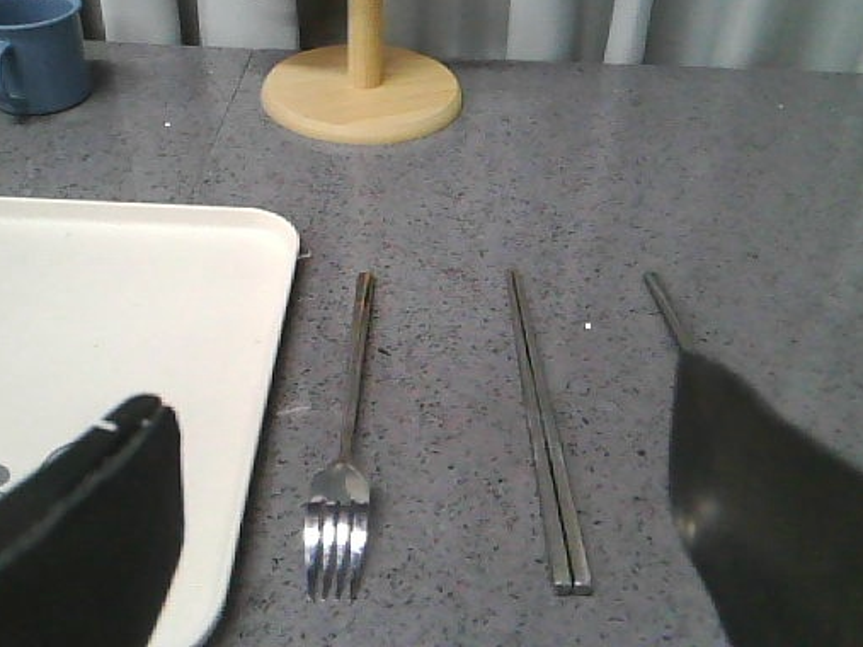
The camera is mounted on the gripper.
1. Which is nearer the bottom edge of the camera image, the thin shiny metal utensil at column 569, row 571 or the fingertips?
the thin shiny metal utensil at column 569, row 571
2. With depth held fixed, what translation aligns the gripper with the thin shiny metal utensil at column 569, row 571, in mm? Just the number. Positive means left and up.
-53, -161
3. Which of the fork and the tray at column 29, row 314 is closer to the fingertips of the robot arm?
fork
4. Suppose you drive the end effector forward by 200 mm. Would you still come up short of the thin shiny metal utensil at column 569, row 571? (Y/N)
N
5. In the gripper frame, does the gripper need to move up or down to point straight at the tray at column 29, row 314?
down
